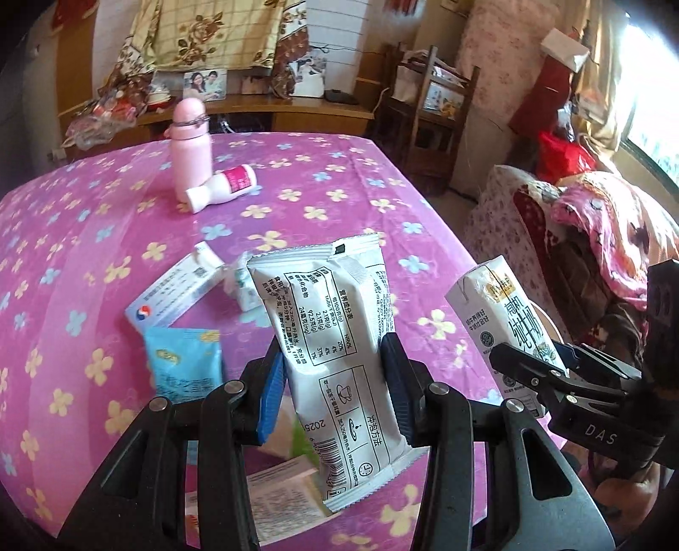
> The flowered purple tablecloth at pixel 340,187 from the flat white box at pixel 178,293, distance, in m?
About 0.348 m
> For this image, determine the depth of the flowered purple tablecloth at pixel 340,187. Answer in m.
About 0.475 m
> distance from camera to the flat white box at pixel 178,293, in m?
About 0.235 m
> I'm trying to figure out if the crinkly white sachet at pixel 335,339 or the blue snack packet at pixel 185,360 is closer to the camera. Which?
The crinkly white sachet
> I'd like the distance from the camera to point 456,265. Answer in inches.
About 14.9 in
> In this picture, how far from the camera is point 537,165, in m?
About 0.834 m
